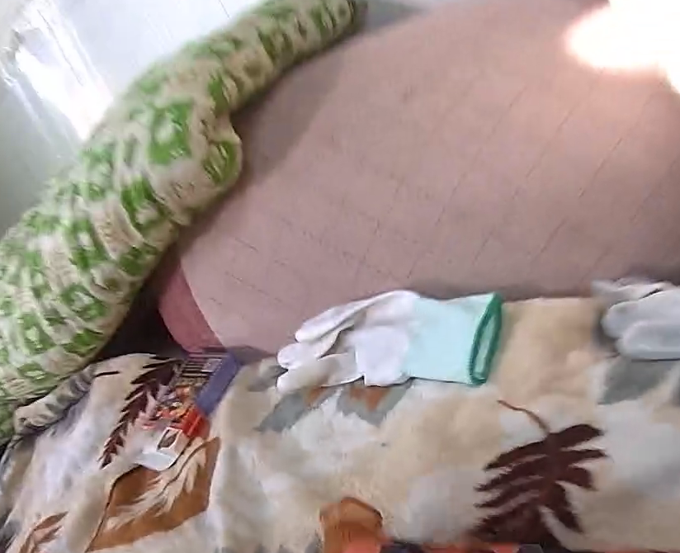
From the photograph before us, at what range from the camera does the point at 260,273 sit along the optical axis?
0.402 m

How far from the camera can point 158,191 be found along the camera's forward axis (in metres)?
0.351

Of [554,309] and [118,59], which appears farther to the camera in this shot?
[118,59]

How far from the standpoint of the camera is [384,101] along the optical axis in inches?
13.67

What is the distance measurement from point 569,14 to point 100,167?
0.351m

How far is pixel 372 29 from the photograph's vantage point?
566 millimetres

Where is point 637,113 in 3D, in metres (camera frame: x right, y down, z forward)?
(0.165, -0.110, 0.256)

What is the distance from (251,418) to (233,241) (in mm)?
140

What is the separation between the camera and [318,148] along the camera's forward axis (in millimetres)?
367

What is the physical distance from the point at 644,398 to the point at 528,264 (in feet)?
0.394

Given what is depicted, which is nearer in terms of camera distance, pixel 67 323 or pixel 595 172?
pixel 595 172

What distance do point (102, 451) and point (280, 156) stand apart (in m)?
0.311

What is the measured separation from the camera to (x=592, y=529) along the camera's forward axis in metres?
0.176

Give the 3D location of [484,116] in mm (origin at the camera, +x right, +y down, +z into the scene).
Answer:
(85, -107, 308)

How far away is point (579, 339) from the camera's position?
0.882ft

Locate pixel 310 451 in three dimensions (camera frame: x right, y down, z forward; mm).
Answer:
(-20, 108, 307)

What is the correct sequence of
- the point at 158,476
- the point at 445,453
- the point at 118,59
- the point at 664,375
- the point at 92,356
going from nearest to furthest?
the point at 664,375
the point at 445,453
the point at 158,476
the point at 92,356
the point at 118,59

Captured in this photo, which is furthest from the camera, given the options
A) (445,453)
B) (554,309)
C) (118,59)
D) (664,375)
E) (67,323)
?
(118,59)

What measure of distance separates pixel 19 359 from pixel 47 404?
87 mm

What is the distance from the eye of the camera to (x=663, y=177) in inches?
9.96

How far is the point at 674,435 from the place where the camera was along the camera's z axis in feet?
0.618

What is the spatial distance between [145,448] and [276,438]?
0.474 ft
